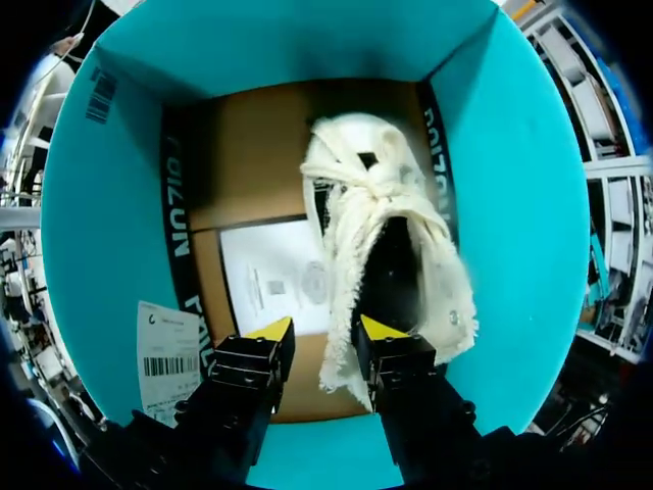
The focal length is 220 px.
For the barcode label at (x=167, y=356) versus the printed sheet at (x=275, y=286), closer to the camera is the barcode label.
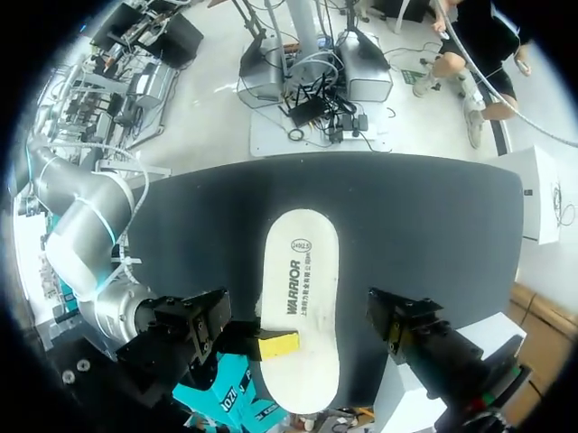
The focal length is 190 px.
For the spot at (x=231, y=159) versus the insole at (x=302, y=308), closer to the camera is the insole at (x=302, y=308).
